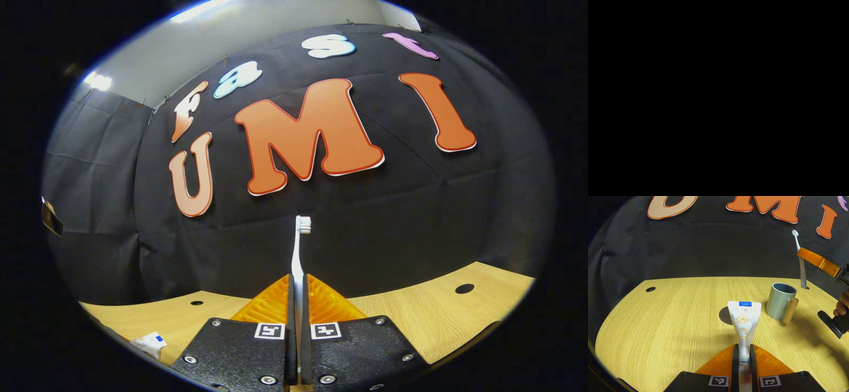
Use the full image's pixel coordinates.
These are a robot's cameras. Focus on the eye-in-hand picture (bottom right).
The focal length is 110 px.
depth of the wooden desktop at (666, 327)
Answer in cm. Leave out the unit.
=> 29.7
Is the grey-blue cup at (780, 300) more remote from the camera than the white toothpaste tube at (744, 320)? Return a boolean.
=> true
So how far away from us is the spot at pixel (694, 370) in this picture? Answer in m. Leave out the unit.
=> 0.180
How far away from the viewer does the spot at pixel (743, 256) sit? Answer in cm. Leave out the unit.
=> 57.5
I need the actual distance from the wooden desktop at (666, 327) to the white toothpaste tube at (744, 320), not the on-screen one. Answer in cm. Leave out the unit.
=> 26.2
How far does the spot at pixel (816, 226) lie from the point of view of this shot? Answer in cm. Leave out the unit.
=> 34.6
